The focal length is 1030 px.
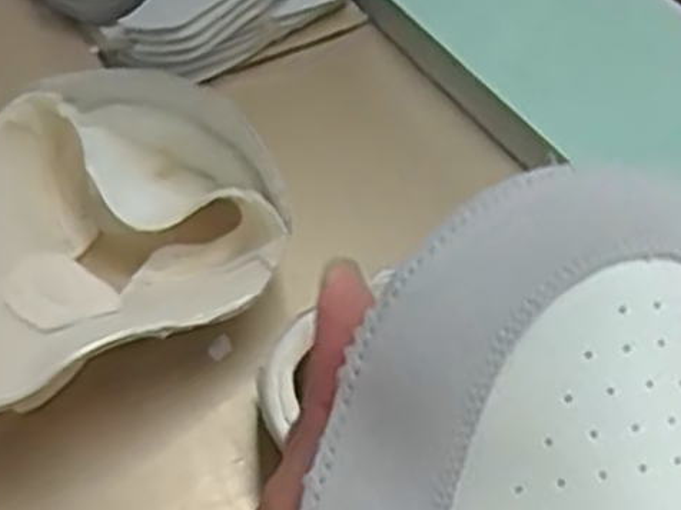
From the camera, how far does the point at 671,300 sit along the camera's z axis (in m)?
0.21

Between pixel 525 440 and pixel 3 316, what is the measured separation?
42.4 centimetres

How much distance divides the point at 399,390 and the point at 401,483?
1.9 centimetres

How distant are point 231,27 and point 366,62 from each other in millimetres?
123

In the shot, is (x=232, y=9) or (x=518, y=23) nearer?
(x=232, y=9)

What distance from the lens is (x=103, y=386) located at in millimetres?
575

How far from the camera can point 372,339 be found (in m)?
0.21

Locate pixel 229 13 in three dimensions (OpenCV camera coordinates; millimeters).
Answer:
(-80, -174, 747)

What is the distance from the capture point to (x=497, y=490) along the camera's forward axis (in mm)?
202

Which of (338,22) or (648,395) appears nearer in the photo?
(648,395)

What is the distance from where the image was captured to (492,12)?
0.85m

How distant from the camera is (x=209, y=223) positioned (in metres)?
0.64

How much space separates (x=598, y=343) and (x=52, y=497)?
0.41 m

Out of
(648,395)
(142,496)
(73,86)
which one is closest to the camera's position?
(648,395)

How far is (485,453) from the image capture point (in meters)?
0.20

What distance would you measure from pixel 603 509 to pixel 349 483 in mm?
50

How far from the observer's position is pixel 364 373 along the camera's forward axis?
0.692 feet

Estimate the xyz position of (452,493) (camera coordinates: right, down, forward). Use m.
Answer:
(0.022, 0.047, 0.204)

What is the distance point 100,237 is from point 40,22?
23.5 cm

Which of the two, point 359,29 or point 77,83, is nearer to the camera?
point 77,83

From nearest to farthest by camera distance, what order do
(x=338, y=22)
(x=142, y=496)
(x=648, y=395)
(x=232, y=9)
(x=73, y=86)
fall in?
1. (x=648, y=395)
2. (x=142, y=496)
3. (x=73, y=86)
4. (x=232, y=9)
5. (x=338, y=22)

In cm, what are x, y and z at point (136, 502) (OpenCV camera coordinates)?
(-10.8, 13.1, 53.9)

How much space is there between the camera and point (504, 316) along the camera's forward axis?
205 mm
